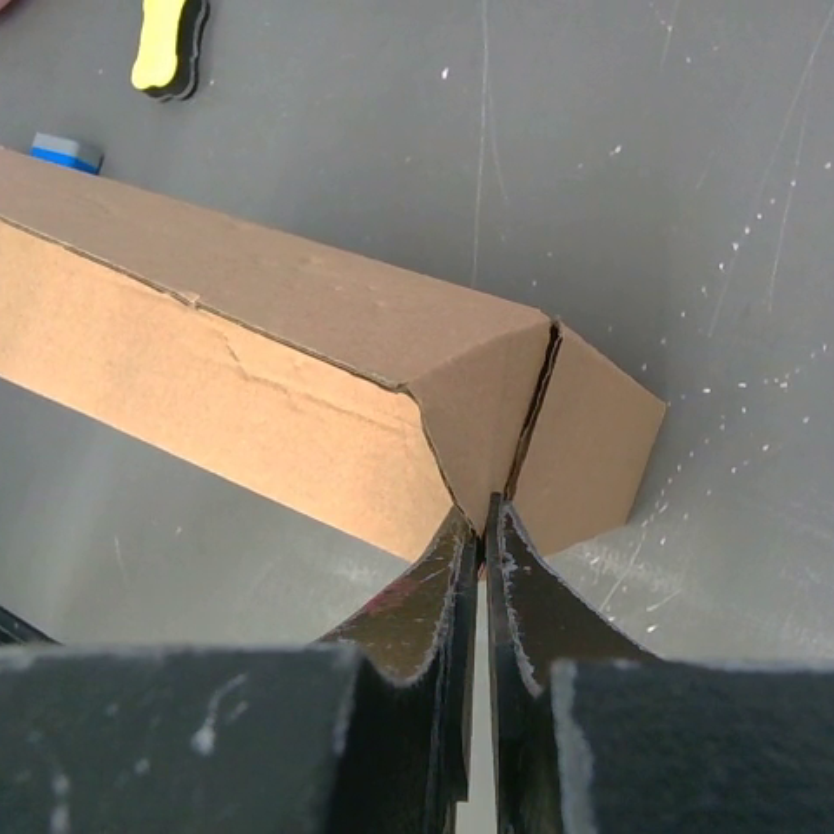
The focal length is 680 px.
How far from the tips of my gripper is the box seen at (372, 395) in cm?
3.6
